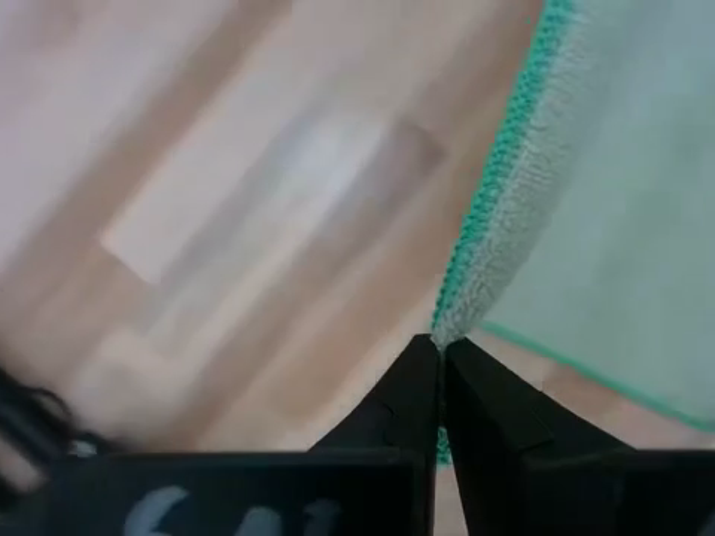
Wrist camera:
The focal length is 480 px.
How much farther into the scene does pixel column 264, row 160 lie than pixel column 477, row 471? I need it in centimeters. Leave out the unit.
22.4
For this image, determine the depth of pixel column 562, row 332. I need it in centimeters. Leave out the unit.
28.0
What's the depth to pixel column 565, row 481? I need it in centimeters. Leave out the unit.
4.4
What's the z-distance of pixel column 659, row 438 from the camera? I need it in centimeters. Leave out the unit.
27.8
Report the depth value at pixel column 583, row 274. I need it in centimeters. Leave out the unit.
27.6
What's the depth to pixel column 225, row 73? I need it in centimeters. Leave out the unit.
29.9
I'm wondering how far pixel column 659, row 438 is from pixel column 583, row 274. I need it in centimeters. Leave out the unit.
11.2
